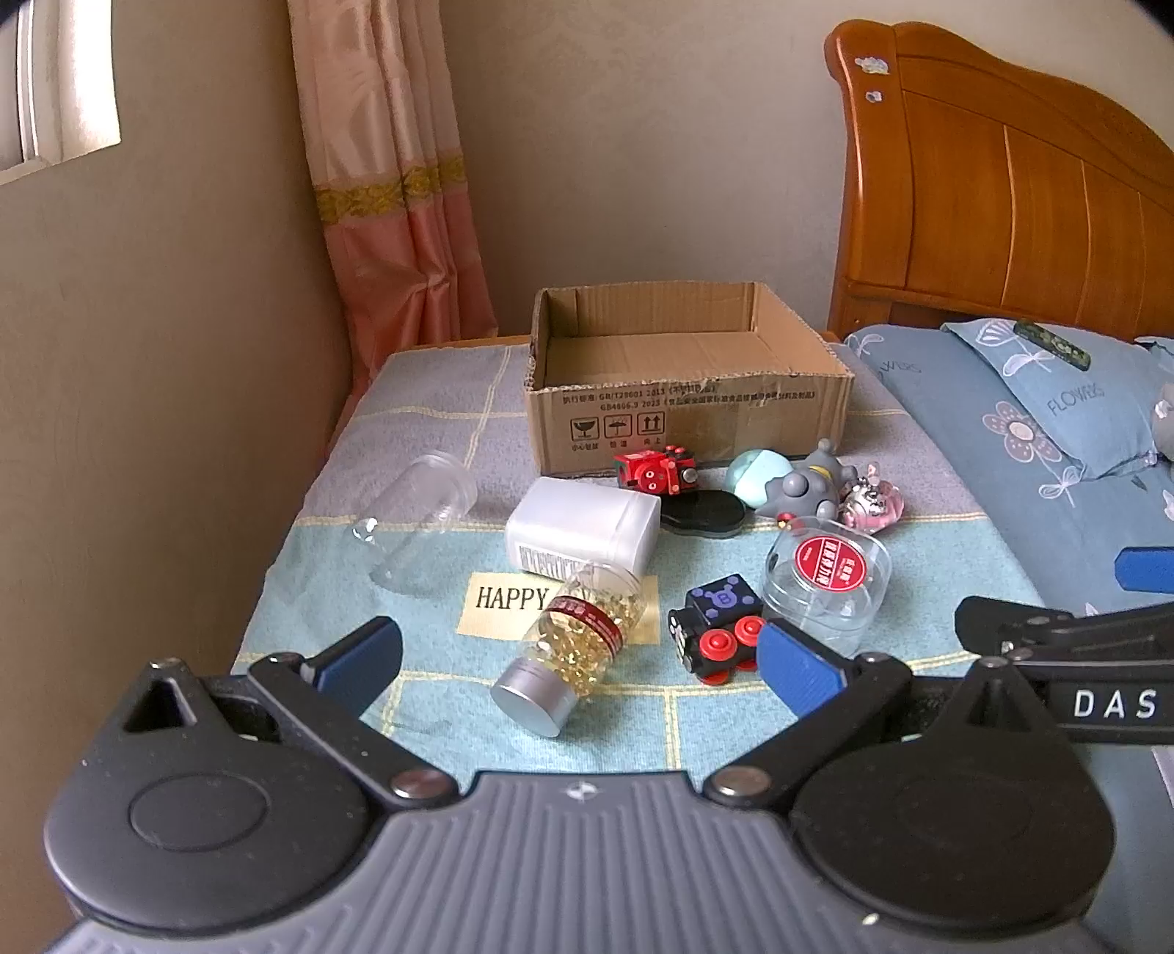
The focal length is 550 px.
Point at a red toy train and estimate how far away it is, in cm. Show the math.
Pixel: (654, 472)
Endpoints: (618, 479), (696, 465)
Apparent span = sqrt((696 - 618)^2 + (479 - 465)^2) = 79 px
Actual span ≈ 5.5 cm
Distance from the camera = focal length * actual span / apparent span = 550 * 5.5 / 79 = 38.3 cm
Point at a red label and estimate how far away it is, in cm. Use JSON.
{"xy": [829, 564], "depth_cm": 28.8}
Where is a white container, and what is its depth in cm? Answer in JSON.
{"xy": [564, 525], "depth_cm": 32.5}
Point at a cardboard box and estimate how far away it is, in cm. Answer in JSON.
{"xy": [637, 392], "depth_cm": 37.9}
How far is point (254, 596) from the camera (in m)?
0.62
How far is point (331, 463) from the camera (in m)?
0.45
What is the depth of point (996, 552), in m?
0.33
